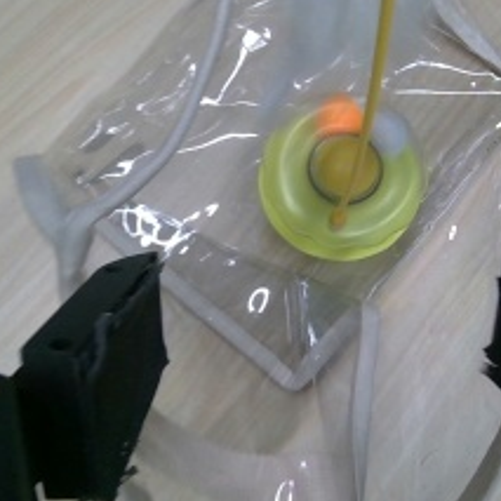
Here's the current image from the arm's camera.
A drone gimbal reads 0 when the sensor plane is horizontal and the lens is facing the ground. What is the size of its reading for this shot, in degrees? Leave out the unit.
11
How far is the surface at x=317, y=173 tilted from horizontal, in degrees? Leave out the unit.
5
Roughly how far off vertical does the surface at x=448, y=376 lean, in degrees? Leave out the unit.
90
